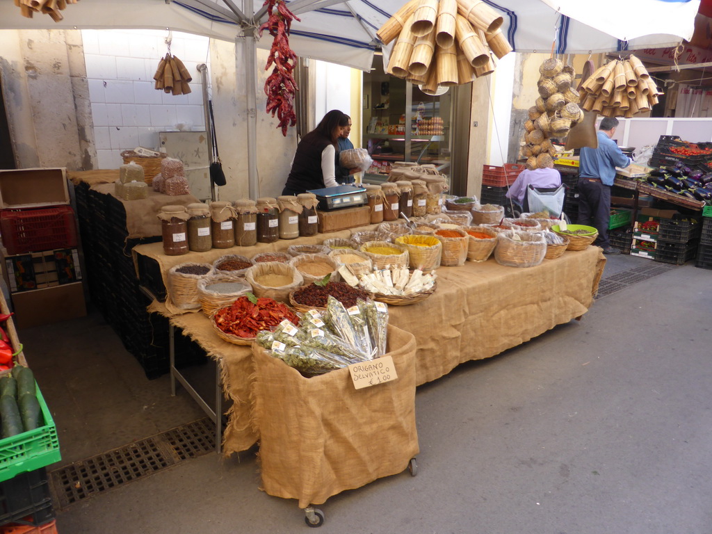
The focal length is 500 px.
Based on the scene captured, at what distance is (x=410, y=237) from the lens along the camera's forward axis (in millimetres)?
3805

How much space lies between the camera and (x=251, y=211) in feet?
11.2

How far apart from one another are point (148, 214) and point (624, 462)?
3.31 m

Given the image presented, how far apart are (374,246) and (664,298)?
3.60 meters

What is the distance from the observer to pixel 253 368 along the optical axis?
8.14 ft

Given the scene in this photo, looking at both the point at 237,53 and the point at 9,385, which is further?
the point at 237,53

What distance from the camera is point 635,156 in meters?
8.21

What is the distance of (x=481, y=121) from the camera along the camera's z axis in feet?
28.2

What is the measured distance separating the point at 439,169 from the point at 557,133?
465 centimetres

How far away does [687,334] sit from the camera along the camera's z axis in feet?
14.5

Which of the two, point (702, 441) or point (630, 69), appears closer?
point (702, 441)

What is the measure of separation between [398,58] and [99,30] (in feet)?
14.0

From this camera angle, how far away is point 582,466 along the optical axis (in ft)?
8.78

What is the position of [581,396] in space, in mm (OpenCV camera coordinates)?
(1544, 888, 3393)

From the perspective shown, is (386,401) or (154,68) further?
(154,68)

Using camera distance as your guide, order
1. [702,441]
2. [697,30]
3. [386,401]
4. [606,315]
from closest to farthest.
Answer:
1. [386,401]
2. [702,441]
3. [606,315]
4. [697,30]

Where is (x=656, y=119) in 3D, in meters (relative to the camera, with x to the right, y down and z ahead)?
(5.46, -2.68, 9.00)

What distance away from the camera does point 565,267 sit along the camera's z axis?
4082 mm

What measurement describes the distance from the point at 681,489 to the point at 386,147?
24.3 ft

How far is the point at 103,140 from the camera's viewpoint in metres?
5.18

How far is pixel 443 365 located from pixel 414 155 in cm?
604

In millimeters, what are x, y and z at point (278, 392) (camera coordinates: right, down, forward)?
(-349, 565, 2230)

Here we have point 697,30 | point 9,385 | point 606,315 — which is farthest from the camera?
point 697,30
